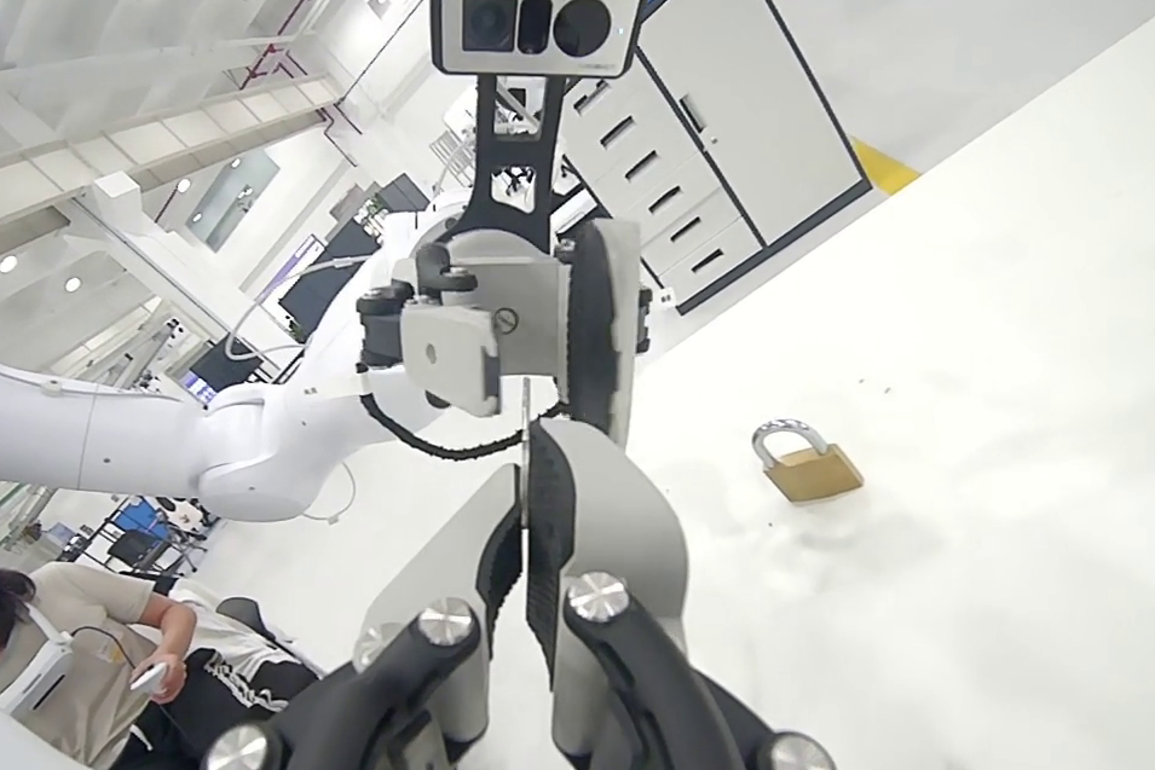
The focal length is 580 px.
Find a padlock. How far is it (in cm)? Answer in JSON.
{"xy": [808, 475], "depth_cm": 34.3}
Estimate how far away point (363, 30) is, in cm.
586.5
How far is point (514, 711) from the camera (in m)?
1.473
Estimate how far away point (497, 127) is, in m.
0.237
